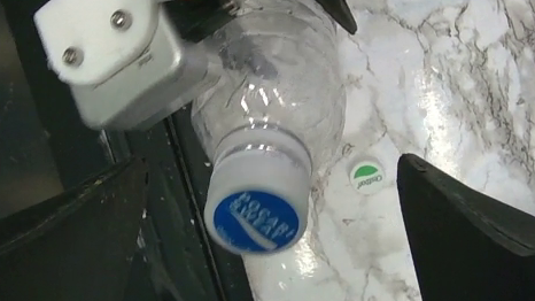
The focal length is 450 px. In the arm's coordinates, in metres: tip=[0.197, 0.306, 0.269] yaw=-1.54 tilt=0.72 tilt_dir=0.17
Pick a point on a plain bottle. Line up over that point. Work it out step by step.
Plain bottle: pixel (269, 124)
Going straight down, the gripper lands at: (270, 164)
Error right in the image: about 0.000 m
Error up in the image: about 0.014 m
Image right, in the arm's axes = (cos(yaw), sin(yaw)) = (cos(-1.54), sin(-1.54)) = (0.031, -1.000)
Image up, in the arm's axes = (-sin(yaw), cos(yaw)) = (1.000, 0.031)
Move = error right * image right + error up * image up = 0.000 * (0.031, -1.000) + 0.014 * (1.000, 0.031) = (0.014, 0.000) m
Target = tip + move = (0.197, 0.306) + (0.014, 0.000) = (0.211, 0.306) m
Distance to move = sqrt(0.014^2 + 0.000^2) = 0.014 m
Lined up before moving (within 0.02 m)? 0.014 < 0.02, so yes
